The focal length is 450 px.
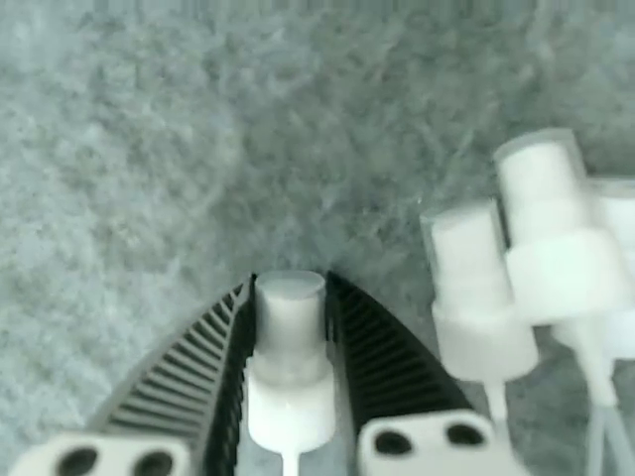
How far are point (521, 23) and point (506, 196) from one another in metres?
0.041

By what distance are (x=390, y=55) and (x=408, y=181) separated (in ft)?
0.102

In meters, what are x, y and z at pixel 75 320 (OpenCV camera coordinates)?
(-0.069, 0.022, 0.128)

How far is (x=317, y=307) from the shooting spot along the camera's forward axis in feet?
0.383

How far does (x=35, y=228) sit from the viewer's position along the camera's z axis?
124 millimetres

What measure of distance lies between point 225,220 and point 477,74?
2.88 inches

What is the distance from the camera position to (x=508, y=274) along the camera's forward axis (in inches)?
4.12

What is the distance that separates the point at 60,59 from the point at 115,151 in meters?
0.026

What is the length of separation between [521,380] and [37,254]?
14.0 cm

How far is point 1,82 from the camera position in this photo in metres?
0.114

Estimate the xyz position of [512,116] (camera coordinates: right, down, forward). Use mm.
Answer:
(48, -31, 110)

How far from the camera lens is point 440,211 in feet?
0.380

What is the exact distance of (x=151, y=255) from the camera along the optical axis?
0.405 feet

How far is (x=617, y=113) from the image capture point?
0.354 ft

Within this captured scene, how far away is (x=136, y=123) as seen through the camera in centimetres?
11.5

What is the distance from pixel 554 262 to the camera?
0.320 ft

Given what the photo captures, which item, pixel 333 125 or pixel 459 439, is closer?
pixel 459 439

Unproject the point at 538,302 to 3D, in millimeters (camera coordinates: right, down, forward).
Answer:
(49, 14, 100)

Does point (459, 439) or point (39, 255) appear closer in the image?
point (459, 439)

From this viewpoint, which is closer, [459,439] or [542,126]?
[459,439]
